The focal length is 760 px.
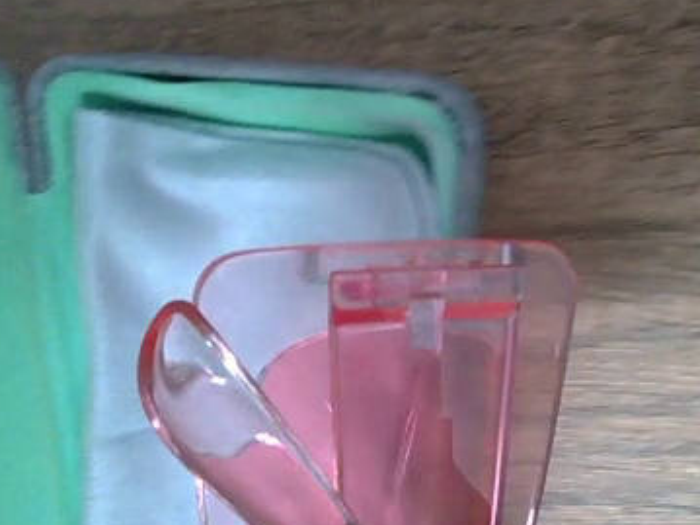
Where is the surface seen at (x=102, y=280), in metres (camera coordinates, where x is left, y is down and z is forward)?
(0.044, 0.003, 0.139)

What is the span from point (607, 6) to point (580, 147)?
0.019 metres

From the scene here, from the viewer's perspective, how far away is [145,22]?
0.126m

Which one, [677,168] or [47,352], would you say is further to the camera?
[47,352]

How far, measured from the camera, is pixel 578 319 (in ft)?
0.391

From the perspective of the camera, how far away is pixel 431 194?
4.69 inches

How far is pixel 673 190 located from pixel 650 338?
0.078ft

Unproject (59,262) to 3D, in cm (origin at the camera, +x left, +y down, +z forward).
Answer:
(5.3, 0.0, 14.4)

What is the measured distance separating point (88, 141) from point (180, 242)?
2.3 cm

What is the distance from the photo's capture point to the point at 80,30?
0.130 m

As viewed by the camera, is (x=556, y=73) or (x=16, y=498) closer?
(x=556, y=73)

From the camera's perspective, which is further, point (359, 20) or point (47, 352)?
point (47, 352)

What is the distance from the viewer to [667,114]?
0.349 ft

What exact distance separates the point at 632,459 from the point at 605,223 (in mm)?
41

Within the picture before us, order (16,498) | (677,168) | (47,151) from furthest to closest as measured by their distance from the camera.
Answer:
(16,498), (47,151), (677,168)

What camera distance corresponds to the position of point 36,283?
0.149m

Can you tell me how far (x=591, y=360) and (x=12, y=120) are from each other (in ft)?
0.354

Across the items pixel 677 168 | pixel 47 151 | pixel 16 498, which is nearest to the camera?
pixel 677 168

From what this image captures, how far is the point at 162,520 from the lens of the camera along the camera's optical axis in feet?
0.496

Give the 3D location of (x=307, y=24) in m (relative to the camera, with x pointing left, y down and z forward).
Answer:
(0.006, -0.036, 0.118)

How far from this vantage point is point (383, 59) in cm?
11.6

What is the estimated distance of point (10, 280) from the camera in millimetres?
152

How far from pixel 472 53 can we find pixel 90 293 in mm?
80
